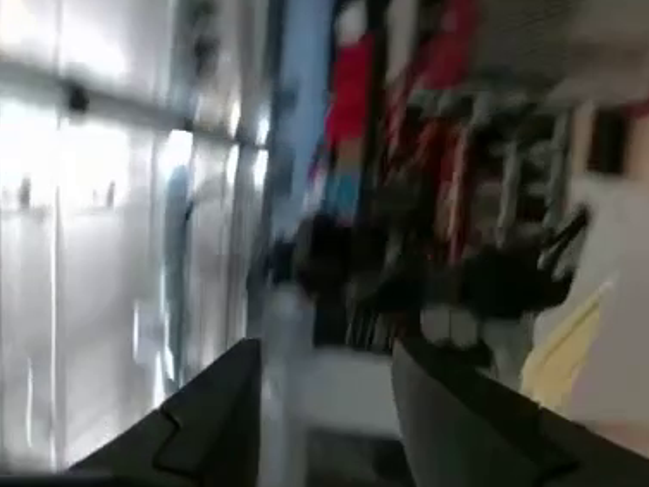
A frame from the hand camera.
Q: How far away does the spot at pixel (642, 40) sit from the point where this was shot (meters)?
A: 0.53
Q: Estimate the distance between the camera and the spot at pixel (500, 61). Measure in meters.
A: 0.55
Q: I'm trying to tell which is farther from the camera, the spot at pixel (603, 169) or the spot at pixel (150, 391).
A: spot at pixel (150, 391)
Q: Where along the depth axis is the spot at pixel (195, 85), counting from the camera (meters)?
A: 4.16
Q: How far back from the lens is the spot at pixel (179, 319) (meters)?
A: 4.47
